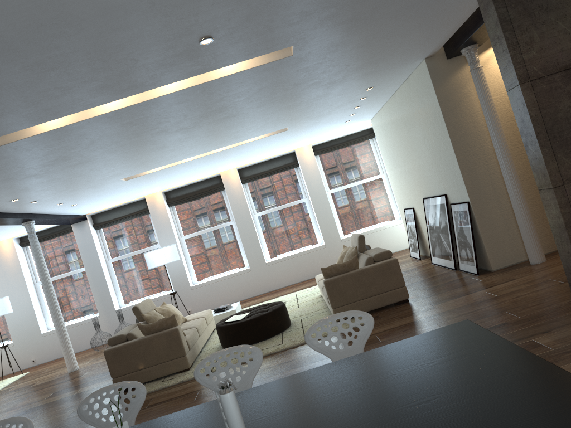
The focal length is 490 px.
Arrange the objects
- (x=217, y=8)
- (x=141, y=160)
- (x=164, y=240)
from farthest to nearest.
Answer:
(x=164, y=240), (x=141, y=160), (x=217, y=8)

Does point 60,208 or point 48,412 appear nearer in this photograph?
point 48,412

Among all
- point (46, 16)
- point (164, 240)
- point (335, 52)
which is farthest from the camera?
point (164, 240)

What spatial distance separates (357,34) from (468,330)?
339cm

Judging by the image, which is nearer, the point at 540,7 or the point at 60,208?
the point at 540,7

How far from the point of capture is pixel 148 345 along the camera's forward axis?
20.7 ft

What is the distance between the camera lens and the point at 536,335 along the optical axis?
13.0ft

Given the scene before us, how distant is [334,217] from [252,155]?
8.93ft

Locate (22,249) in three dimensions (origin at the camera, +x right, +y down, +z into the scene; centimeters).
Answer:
(-628, 85, 1181)

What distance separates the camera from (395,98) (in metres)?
8.46

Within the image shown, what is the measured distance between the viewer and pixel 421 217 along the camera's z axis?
9091mm

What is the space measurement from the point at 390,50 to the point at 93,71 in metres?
3.41

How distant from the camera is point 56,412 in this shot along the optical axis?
638 cm

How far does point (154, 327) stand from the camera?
21.0ft

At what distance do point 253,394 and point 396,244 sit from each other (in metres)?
9.65

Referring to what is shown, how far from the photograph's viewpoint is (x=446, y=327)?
244cm

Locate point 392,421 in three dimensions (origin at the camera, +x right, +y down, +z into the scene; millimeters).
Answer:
(357, 690, 1646)

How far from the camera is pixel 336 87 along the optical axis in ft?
22.0

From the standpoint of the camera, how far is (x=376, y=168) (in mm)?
11993

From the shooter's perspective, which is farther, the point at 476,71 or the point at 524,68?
the point at 476,71

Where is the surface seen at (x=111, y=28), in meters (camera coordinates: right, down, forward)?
(-1.12, -1.20, 3.19)

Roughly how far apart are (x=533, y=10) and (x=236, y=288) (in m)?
8.57

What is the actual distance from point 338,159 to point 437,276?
5.19 m
